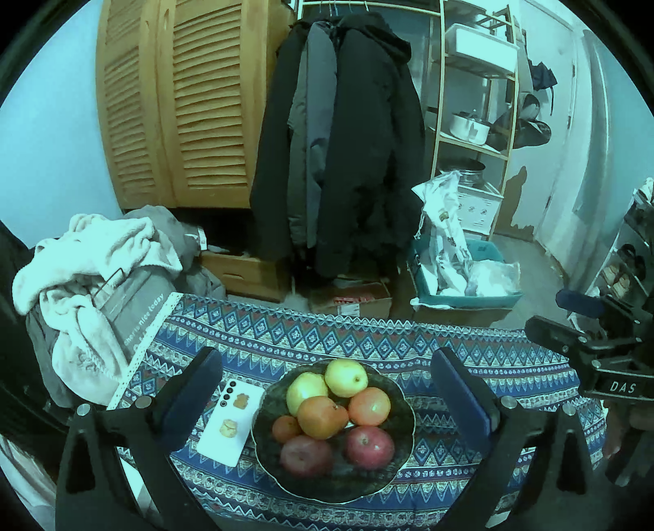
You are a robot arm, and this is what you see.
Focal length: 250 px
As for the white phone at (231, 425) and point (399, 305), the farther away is point (399, 305).
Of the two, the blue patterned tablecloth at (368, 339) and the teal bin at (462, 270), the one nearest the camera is the blue patterned tablecloth.
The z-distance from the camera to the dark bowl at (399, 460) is 0.28 m.
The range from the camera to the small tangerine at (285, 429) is 0.32 m.
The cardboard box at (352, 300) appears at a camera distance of 0.91 m.
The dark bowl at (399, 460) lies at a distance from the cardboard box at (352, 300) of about 0.65 m.
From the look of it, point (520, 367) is 0.41 m from the camera.
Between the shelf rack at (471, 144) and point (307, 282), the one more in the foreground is the shelf rack at (471, 144).
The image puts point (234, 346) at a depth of 0.46 m.
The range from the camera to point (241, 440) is 0.32 m.
